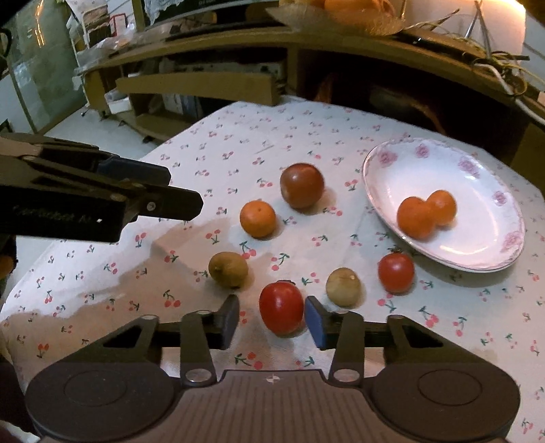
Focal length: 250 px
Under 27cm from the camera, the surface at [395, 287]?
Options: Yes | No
Yes
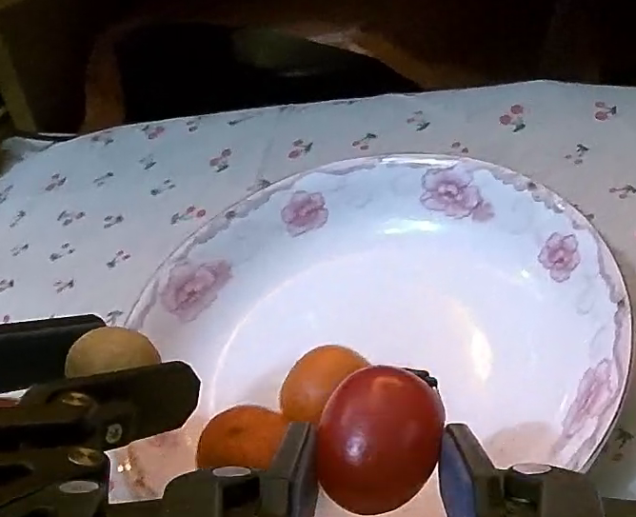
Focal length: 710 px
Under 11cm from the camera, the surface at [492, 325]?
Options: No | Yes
No
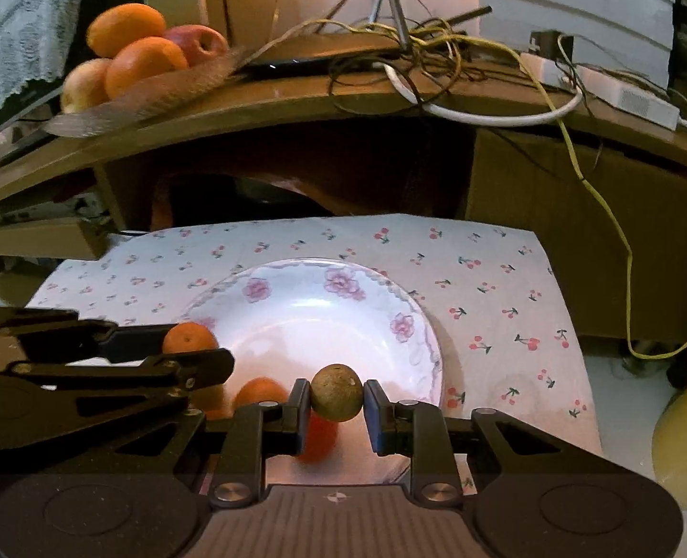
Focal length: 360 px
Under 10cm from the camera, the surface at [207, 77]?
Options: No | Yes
No
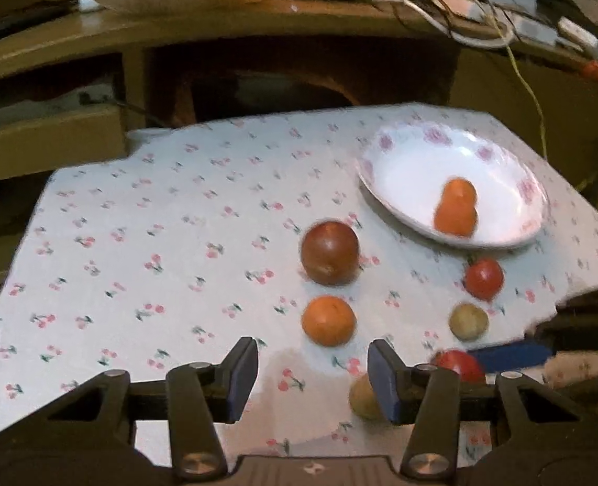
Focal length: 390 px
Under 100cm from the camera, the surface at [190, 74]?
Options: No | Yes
Yes
